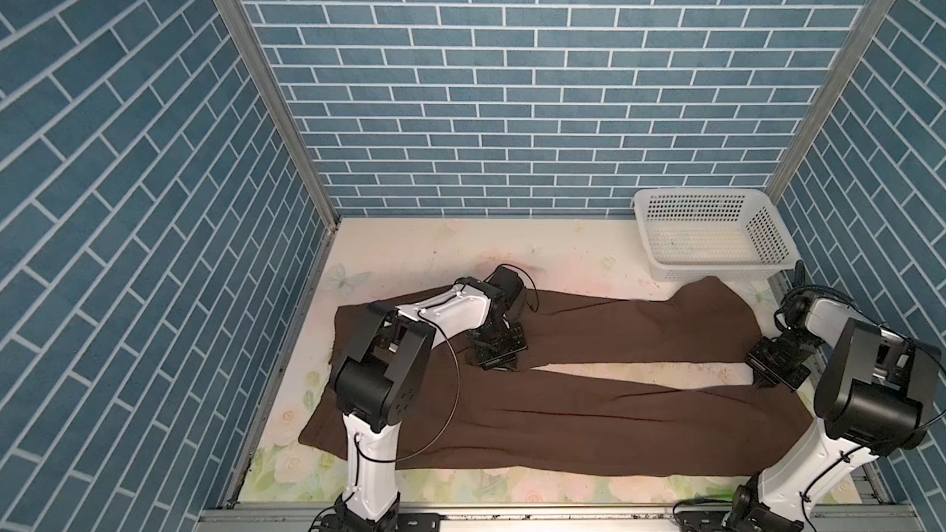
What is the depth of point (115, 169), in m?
0.609
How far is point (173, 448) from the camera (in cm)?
71.0
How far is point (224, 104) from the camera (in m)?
0.845
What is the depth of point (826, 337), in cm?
63.2
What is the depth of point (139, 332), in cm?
64.9
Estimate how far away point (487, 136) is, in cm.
106.6
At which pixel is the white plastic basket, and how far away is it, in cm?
(686, 234), 119.9 cm
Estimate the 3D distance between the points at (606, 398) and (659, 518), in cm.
22.5
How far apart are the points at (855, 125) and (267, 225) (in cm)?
125.2
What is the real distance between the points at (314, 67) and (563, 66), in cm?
52.1
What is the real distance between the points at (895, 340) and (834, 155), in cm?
59.0
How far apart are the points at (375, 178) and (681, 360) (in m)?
0.870
